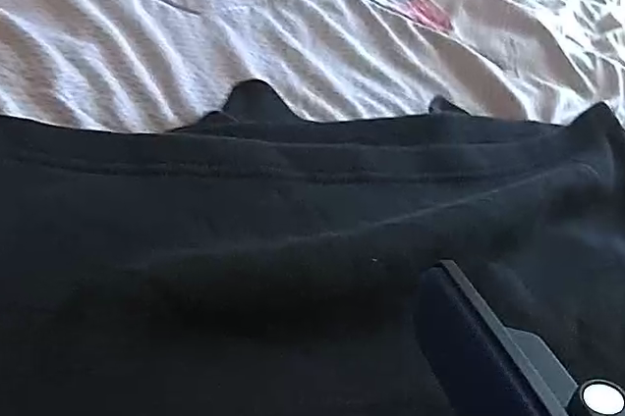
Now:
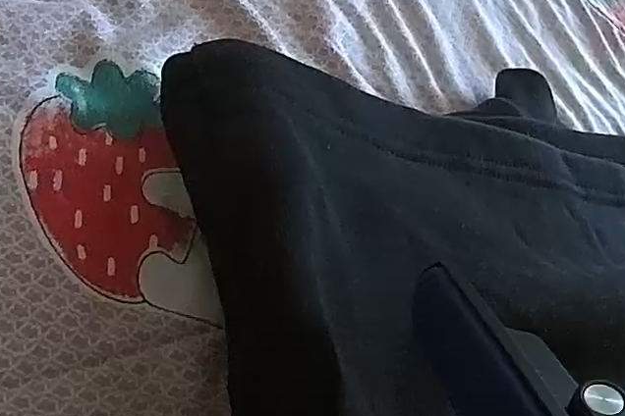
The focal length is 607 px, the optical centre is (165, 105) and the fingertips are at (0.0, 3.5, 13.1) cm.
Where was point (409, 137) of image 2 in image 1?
[93, 155]
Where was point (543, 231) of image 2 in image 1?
[237, 216]
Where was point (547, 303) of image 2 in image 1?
[221, 280]
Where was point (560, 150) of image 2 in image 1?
[275, 143]
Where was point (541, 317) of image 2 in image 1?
[214, 292]
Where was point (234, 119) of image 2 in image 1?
out of view
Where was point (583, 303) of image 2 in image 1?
[261, 274]
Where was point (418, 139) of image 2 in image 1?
[104, 155]
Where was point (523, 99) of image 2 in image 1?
[240, 106]
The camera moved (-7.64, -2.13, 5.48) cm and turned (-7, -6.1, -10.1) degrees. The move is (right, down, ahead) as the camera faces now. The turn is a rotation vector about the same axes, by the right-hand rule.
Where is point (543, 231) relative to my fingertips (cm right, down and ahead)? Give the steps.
Match in image 1: (237, 216)
Lens distortion: too large to triangulate
Depth: about 16.9 cm
Right of the camera: about 12.5 cm
Down from the camera: about 4.2 cm
From the fingertips = (right, down, depth) - fingertips = (12.5, 4.2, 16.9) - (0.0, 3.5, 13.1) = (12.5, 0.7, 3.8) cm
Between the fingers? no
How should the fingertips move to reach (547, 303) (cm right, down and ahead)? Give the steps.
Match in image 1: (221, 280)
Lens distortion: too large to triangulate
Depth: about 14.1 cm
Right of the camera: about 10.9 cm
Down from the camera: about 5.7 cm
From the fingertips = (right, down, depth) - fingertips = (10.9, 5.7, 14.1) - (0.0, 3.5, 13.1) = (10.9, 2.2, 1.0) cm
Between the fingers? no
